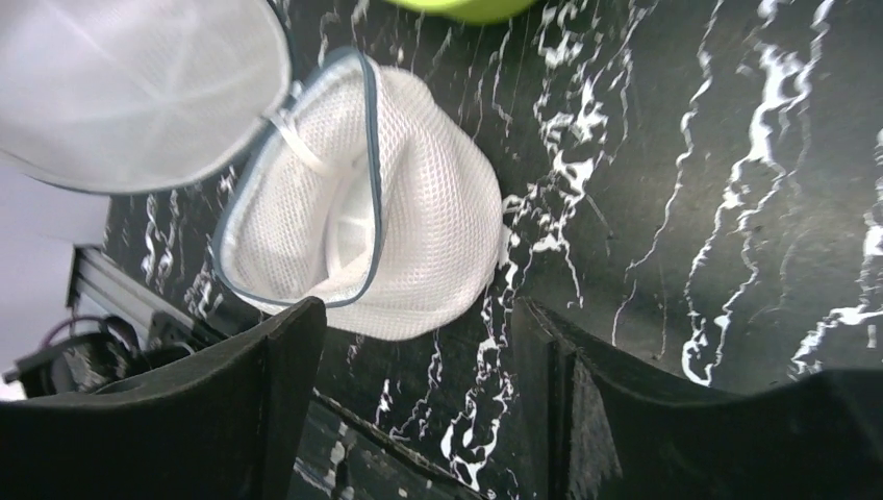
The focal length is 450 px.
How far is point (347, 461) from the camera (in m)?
0.394
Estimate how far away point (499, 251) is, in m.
0.321
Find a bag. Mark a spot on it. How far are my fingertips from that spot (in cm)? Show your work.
Where the fingertips would meet: at (416, 306), depth: about 14.9 cm
Bag: at (359, 226), depth: about 34.4 cm
Forward = object depth - fingertip depth = 34.4 - 14.9 = 19.5 cm
Right of the fingertips: about -5.4 cm
Down from the fingertips: about -3.8 cm
Straight-line distance = sqrt(forward^2 + right^2 + down^2) = sqrt(19.5^2 + (-5.4)^2 + (-3.8)^2) = 20.6 cm
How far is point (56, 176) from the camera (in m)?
0.242
